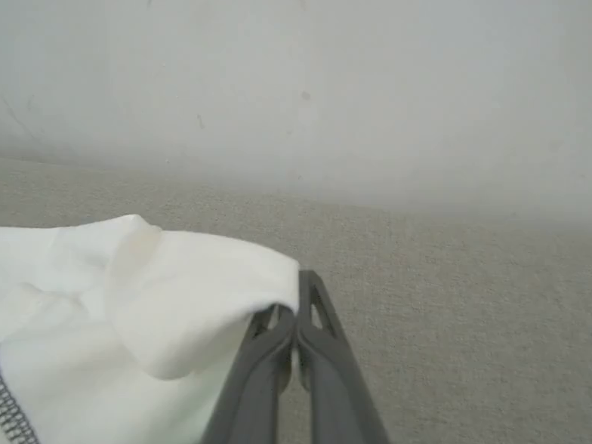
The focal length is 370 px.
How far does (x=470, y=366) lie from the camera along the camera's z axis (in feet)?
0.809

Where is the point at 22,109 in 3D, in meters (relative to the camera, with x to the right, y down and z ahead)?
(-0.342, -0.141, 0.460)

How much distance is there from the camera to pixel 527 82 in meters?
0.363

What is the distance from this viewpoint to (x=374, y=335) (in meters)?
0.258

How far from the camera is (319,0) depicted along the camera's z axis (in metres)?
0.334

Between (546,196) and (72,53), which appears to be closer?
(72,53)

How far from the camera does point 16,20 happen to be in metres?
0.379

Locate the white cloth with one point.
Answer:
[155,303]

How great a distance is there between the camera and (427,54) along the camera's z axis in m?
0.357

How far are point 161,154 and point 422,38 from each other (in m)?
0.335

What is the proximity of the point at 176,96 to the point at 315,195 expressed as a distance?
0.686 ft

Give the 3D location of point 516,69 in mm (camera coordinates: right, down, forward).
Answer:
(210, -146, 355)

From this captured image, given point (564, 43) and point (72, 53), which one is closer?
point (564, 43)

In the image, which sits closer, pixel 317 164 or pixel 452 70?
pixel 452 70

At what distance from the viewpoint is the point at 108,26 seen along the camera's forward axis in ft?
1.224

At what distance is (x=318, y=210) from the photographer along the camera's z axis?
36.3 centimetres

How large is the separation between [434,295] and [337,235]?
96 millimetres

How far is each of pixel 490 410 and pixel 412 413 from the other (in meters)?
0.051
